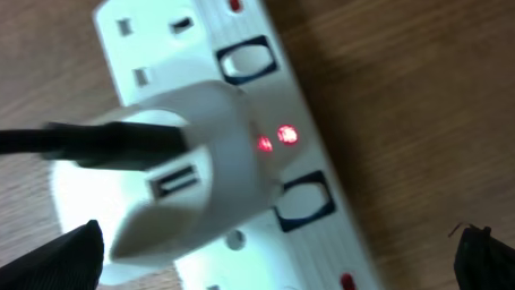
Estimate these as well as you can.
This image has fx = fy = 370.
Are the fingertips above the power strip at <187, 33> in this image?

nope

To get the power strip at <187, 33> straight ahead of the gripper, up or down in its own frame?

up

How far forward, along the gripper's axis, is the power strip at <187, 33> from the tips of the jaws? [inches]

2.6 in

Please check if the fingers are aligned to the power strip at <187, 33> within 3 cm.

nope

